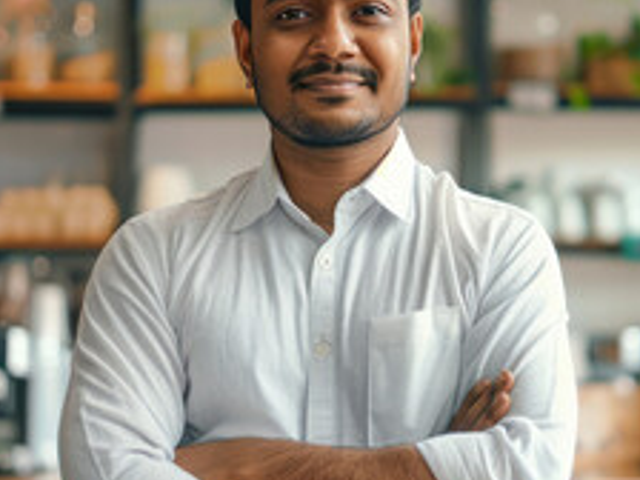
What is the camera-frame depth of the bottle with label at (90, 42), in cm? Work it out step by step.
Opposite edges: (86, 0), (86, 85)
Actual size parallel to the image plane ~ 30.4 cm
Size in the image = 85 - 0 = 85 px
Focal length ~ 1250 px
Depth = focal length * actual size / size in the image = 1250 * 30.4 / 85 = 447.1 cm
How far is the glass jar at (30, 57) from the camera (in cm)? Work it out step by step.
Opposite edges: (32, 15), (32, 90)
Actual size parallel to the image plane ~ 26.1 cm
Size in the image = 90 - 15 = 75 px
Depth = focal length * actual size / size in the image = 1250 * 26.1 / 75 = 435.0 cm
